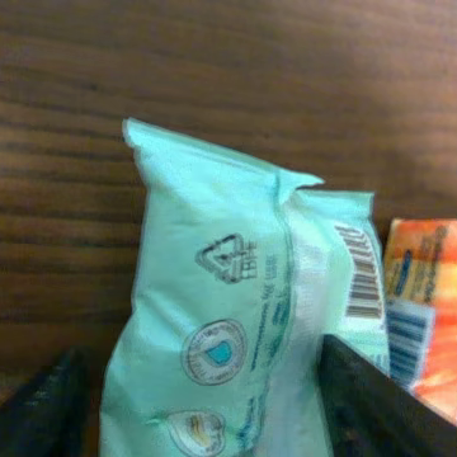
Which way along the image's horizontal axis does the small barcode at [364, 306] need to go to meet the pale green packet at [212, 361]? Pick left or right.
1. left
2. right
1
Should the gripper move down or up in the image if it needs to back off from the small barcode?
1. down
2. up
1
